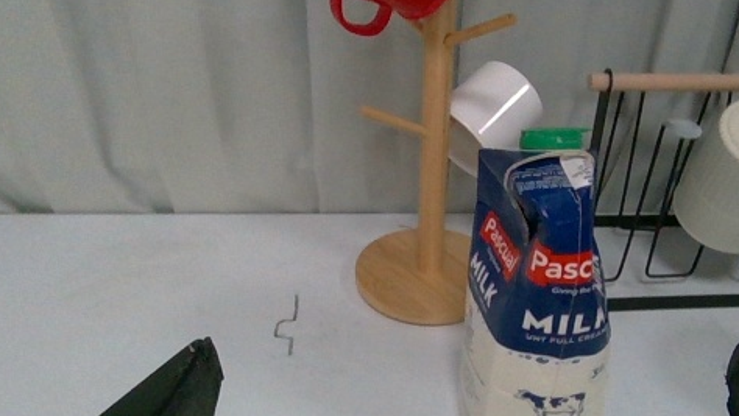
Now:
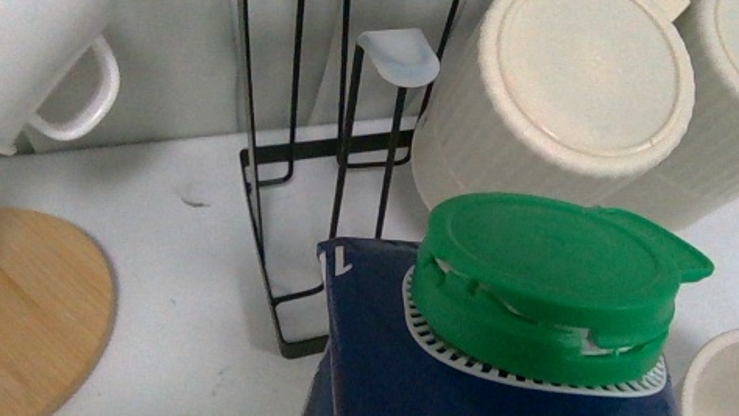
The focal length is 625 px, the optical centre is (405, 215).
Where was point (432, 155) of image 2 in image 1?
[690, 190]
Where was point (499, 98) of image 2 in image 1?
[730, 146]
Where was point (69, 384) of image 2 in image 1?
hidden
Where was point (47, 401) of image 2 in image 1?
hidden
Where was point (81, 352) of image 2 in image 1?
hidden
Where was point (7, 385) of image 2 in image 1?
[462, 295]
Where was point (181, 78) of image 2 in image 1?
hidden
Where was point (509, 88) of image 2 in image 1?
[735, 142]
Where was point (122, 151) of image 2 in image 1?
hidden
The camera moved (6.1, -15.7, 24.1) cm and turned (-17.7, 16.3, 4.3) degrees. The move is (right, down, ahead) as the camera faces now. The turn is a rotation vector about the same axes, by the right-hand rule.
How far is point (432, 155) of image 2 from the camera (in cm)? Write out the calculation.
In image 1: (690, 190)
Lens distortion: small
With the camera's turn undone = (690, 190) rotated by (17.7, -16.3, -4.3) degrees = (496, -18)
Disparity in y = -18 - 155 = -173 px
Pixels from centre = -18 - 215 = -233 px
Depth = (focal length × move down - pixels from centre × move ahead) / disparity = (625 × (-15.7) - (-233) × 24.1) / (-173) = (-9812.5 - (-5615.3)) / (-173) = -4197.2 / (-173) = 24.3 cm
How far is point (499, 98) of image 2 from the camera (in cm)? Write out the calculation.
In image 1: (730, 146)
Lens distortion: small
With the camera's turn undone = (730, 146) rotated by (17.7, -16.3, -4.3) degrees = (532, -64)
Disparity in y = -64 - 98 = -162 px
Pixels from centre = -64 - 215 = -279 px
Depth = (focal length × move down - pixels from centre × move ahead) / disparity = (625 × (-15.7) - (-279) × 24.1) / (-162) = (-9812.5 - (-6723.9)) / (-162) = -3088.6 / (-162) = 19.1 cm
